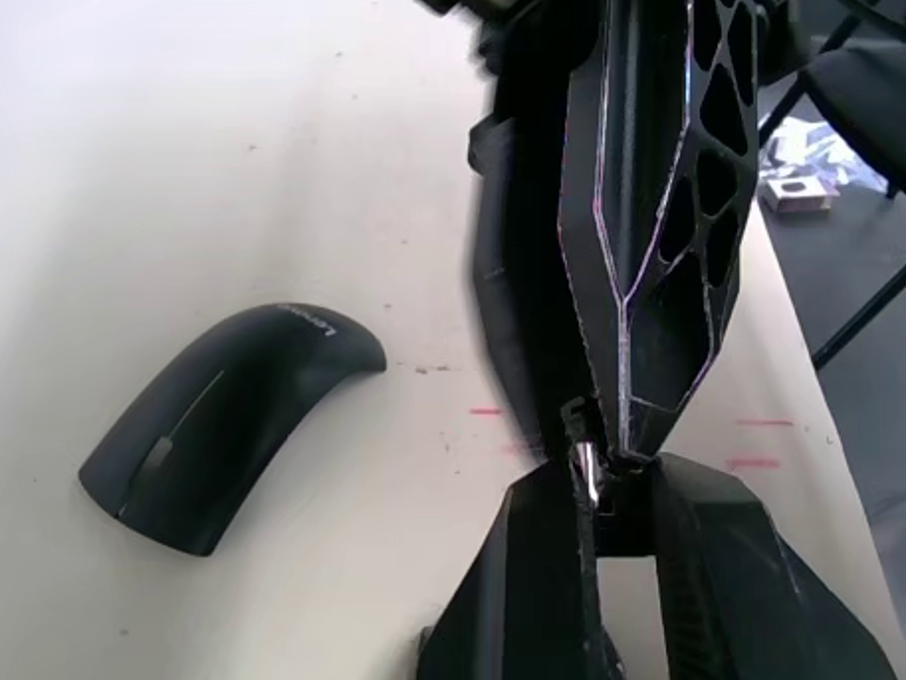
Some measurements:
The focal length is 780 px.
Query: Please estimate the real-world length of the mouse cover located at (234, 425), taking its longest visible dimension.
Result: about 9.9 centimeters
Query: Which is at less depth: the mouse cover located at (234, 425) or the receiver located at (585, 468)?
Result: the receiver
